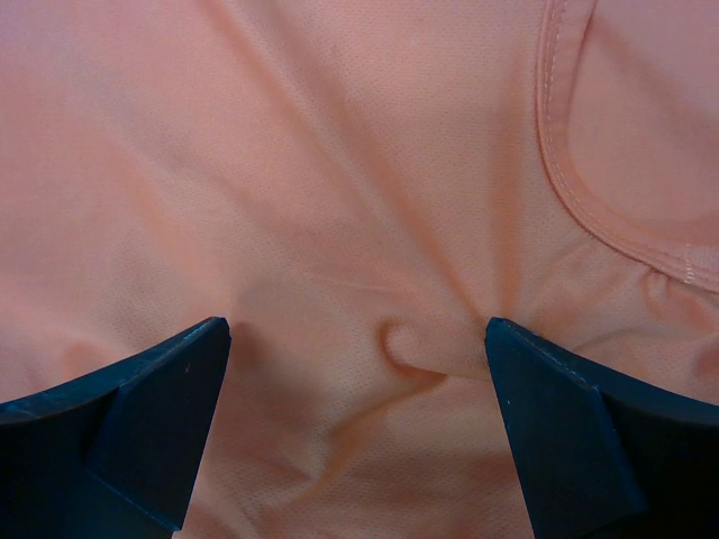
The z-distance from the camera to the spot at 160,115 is 16.4 centimetres.
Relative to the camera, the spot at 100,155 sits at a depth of 17.0 centimetres.
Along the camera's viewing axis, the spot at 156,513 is 9.8 centimetres out.
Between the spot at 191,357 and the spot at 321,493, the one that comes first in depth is the spot at 191,357.
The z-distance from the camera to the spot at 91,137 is 17.0 centimetres.
